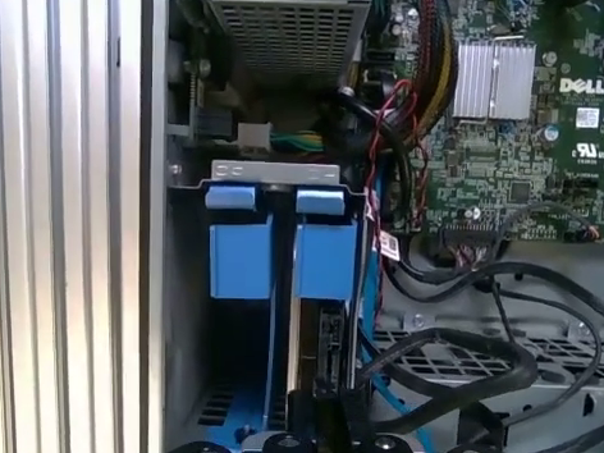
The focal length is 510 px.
1. What's the distance to the green motherboard from the camera position? Answer in mm. No need to be exact. (Use 'None' if it's out of view.)
307 millimetres
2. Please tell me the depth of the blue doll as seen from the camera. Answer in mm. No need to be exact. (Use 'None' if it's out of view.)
None
